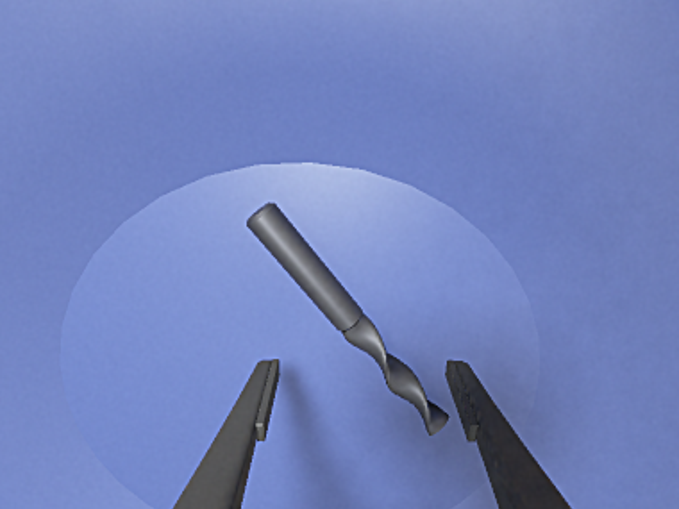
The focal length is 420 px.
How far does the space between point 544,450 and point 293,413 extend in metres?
0.079

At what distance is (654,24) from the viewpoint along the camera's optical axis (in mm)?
71

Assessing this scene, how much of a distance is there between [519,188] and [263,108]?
58 millimetres

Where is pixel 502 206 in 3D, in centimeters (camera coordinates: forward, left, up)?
(9.7, -3.8, 1.1)

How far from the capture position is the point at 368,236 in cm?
10.2

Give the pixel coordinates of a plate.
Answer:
[422,170]

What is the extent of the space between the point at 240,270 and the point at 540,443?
10.5 centimetres

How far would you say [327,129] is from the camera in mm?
90

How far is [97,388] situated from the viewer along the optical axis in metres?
0.117

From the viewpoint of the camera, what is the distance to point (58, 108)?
0.083 metres

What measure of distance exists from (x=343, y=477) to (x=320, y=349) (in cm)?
5.0

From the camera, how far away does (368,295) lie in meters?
0.108

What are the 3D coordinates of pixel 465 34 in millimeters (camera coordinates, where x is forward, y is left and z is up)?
(77, -23, 40)

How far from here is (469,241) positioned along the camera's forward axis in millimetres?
103

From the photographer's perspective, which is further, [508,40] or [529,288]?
[529,288]

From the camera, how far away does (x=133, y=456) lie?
127 mm
